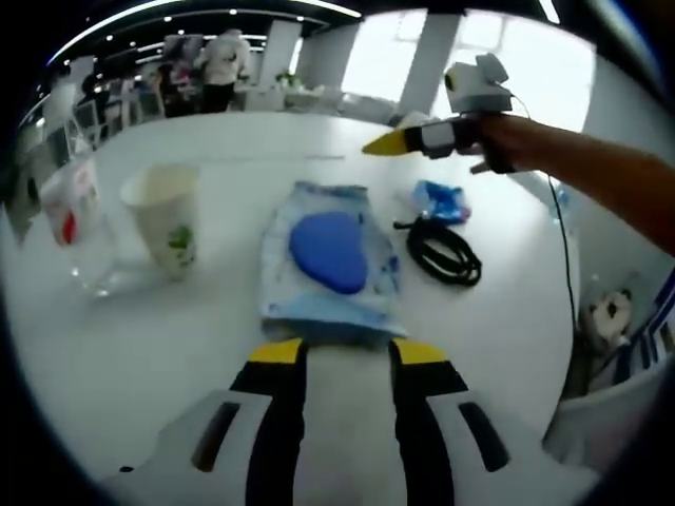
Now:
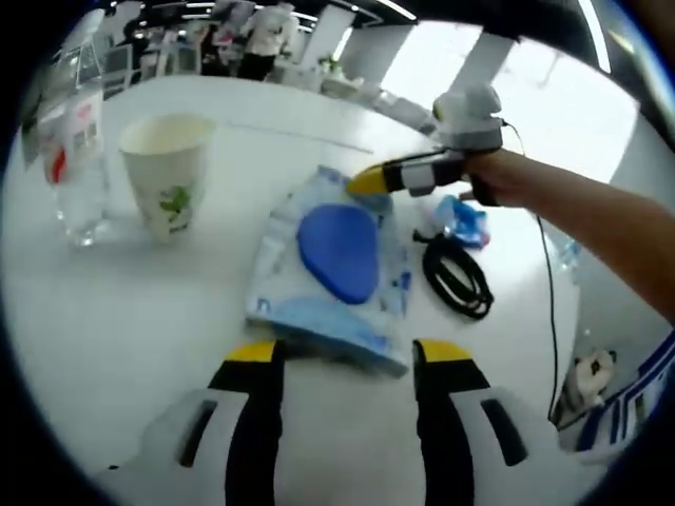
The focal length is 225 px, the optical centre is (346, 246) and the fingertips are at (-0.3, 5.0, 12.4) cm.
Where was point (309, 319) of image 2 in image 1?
[315, 312]
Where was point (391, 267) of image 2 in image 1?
[378, 256]
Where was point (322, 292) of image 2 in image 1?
[321, 289]
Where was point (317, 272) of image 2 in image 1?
[314, 273]
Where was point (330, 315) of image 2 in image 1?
[333, 306]
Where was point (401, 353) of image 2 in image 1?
[400, 325]
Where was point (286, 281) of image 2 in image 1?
[289, 286]
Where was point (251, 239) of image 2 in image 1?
[250, 259]
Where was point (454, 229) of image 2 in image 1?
[432, 210]
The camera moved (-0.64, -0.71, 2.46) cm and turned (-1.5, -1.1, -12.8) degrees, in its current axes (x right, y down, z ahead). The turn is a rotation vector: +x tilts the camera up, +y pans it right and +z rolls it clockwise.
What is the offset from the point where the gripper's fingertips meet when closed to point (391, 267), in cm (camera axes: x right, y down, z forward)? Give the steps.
Same point in image 1: (378, 256)
Lens distortion: small
Corrected for the turn = (378, 256) rotated by (1.5, 1.1, 12.8) degrees = (380, 258)
Parallax in x = 380 − 391 = -11 px
Pixels from centre = 380 − 346 = 34 px
Depth = (focal length × move right − pixels from centre × move ahead) ÷ parallax = (225 × (-0.64) − 34 × 2.46) ÷ (-11) = (-144 − 83.64) ÷ (-11) = -227.64 ÷ (-11) = 20.7 cm
Right of the camera = (x − centre x) × depth ÷ focal length = (391 − 346) × 20.7 ÷ 225 = 4.1 cm
Down from the camera = (y − centre y) × depth ÷ focal length = (267 − 246) × 20.7 ÷ 225 = 1.9 cm
From the fingertips = (right, down, depth) − fingertips = (4.1, 1.9, 20.7) − (-0.3, 5.0, 12.4) = (4.4, -3.1, 8.3) cm
Between the fingers? no
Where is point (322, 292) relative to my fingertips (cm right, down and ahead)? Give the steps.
Same point in image 1: (321, 289)
Lens distortion: small
Corrected for the turn = (321, 289) rotated by (1.5, 1.1, 12.8) degrees = (317, 277)
Parallax in y = 277 − 292 = -15 px
Pixels from centre = 277 − 246 = 31 px
Depth = (focal length × move down − pixels from centre × move ahead) ÷ parallax = (225 × (-0.71) − 31 × 2.46) ÷ (-15) = (-159.75 − 76.26) ÷ (-15) = -236.01 ÷ (-15) = 15.7 cm
Right of the camera = (x − centre x) × depth ÷ focal length = (322 − 346) × 15.7 ÷ 225 = -1.7 cm
Down from the camera = (y − centre y) × depth ÷ focal length = (292 − 246) × 15.7 ÷ 225 = 3.2 cm
From the fingertips = (right, down, depth) − fingertips = (-1.7, 3.2, 15.7) − (-0.3, 5.0, 12.4) = (-1.4, -1.8, 3.3) cm
Between the fingers? no
